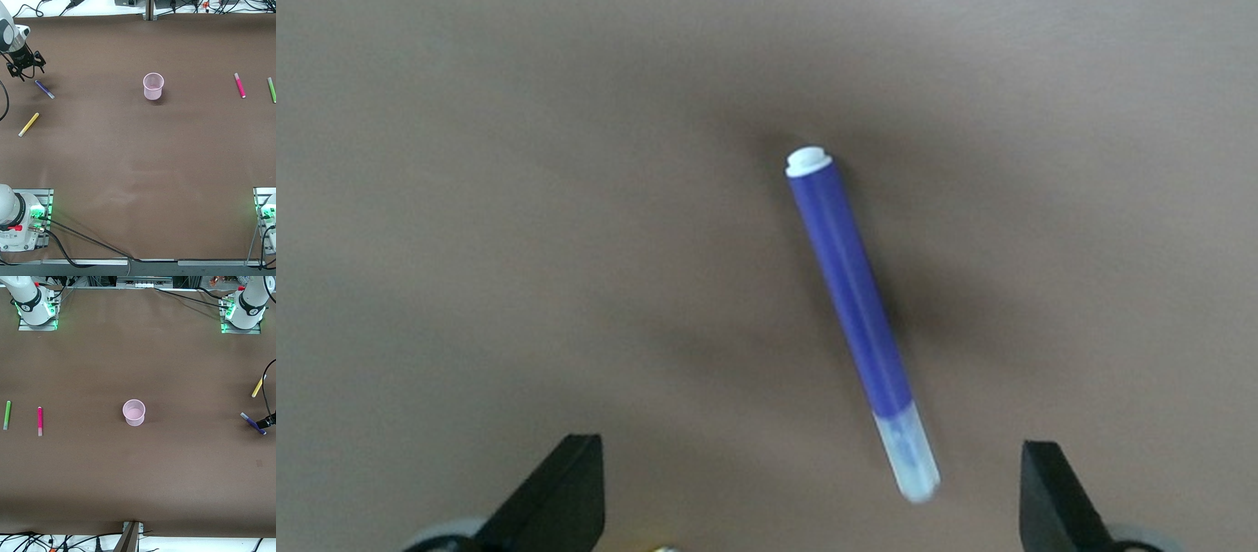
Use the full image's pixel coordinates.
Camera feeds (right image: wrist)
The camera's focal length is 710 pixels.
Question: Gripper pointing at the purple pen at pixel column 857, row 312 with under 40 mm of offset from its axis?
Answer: Yes.

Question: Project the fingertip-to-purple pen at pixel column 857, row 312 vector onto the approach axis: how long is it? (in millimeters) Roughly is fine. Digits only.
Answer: 71

